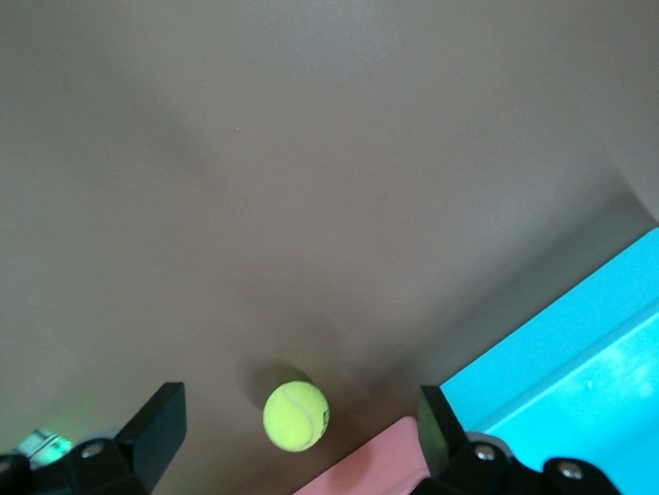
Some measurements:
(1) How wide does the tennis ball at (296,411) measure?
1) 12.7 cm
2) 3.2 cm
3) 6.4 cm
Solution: 3
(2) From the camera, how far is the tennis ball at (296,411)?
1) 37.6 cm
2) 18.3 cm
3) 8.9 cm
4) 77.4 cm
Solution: 1
